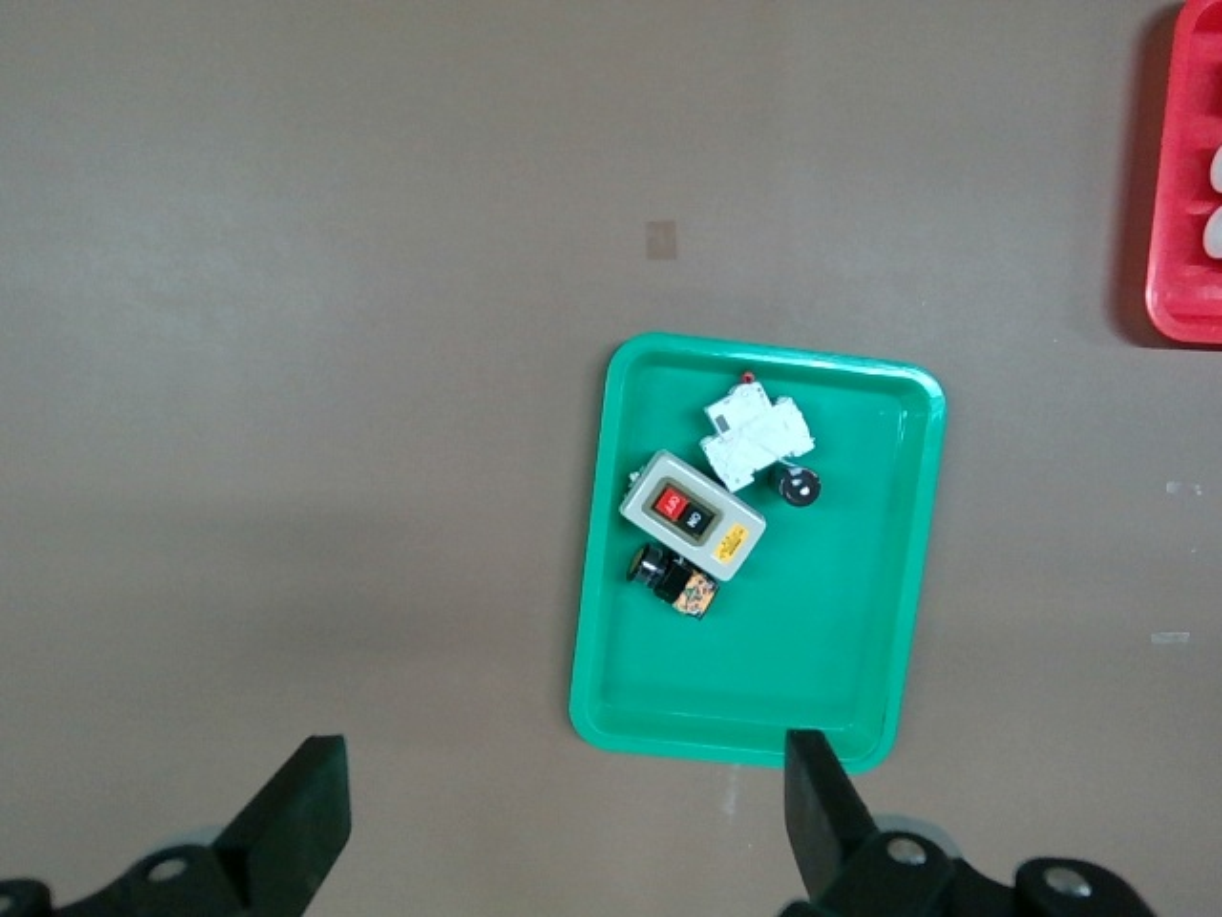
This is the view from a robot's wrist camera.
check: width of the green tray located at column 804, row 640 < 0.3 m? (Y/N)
Y.
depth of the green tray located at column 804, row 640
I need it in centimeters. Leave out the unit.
60.7
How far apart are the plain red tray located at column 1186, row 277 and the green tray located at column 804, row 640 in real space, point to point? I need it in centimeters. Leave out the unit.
42.0
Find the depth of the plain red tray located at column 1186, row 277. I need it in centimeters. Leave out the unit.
58.5
